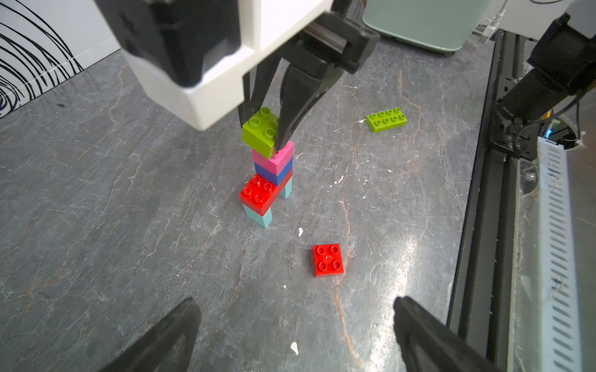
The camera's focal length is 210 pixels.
How wide must the gripper open to fit around the loose red brick at pixel (328,260)?
approx. 3.2 cm
For this image, determine the depth of the loose red brick at pixel (328,260).
approx. 23.9 cm
Which lies at the greater depth: the half-built giraffe or the small green brick at pixel (260,130)?
the half-built giraffe
